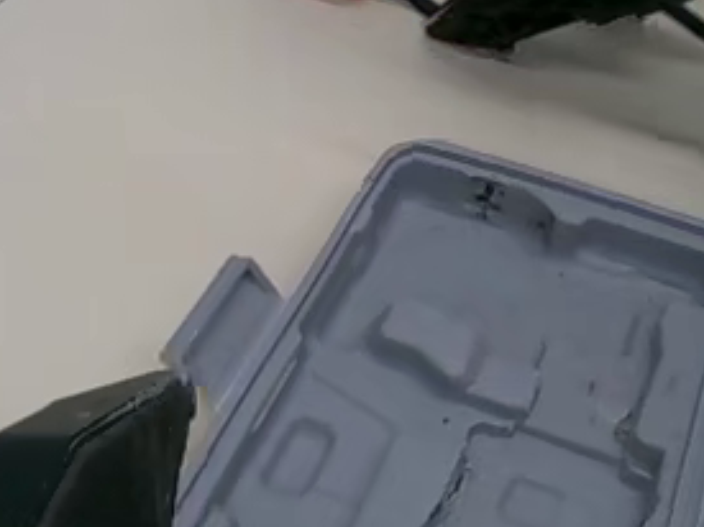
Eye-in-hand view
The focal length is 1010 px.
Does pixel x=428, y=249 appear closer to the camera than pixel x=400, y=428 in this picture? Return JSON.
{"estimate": false}

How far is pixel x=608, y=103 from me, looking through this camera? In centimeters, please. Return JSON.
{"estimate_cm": 37.0}

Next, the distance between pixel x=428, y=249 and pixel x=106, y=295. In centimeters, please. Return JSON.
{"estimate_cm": 10.0}

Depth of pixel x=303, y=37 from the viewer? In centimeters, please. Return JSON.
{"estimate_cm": 40.4}

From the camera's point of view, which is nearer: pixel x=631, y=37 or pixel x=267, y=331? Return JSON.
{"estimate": "pixel x=267, y=331"}

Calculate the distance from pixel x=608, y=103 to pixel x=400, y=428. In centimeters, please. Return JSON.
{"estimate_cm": 16.4}

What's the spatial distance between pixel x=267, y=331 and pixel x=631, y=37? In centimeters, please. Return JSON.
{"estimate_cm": 20.6}

